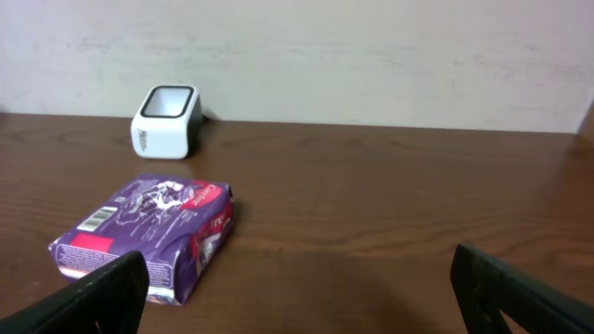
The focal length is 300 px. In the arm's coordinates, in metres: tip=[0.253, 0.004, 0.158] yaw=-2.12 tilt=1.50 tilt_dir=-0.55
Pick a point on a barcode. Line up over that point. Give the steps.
Barcode: pixel (89, 225)
Spot straight below the gripper: below the image
Offset right in the image ≈ -0.181 m
Offset up in the image ≈ 0.137 m
Image right, in the arm's axes = (cos(yaw), sin(yaw)) = (cos(-2.12), sin(-2.12)) = (-0.522, -0.853)
Image up, in the arm's axes = (-sin(yaw), cos(yaw)) = (0.853, -0.522)
Move = offset right × image right + offset up × image up = -0.181 × (-0.522, -0.853) + 0.137 × (0.853, -0.522) = (0.211, 0.083) m
New position = tip + move = (0.253, 0.004) + (0.211, 0.083) = (0.464, 0.087) m
Length of the move = √(0.211² + 0.083²) = 0.227 m
Lined up before the move (within 0.02 m)? 0.227 ≥ 0.02, so no
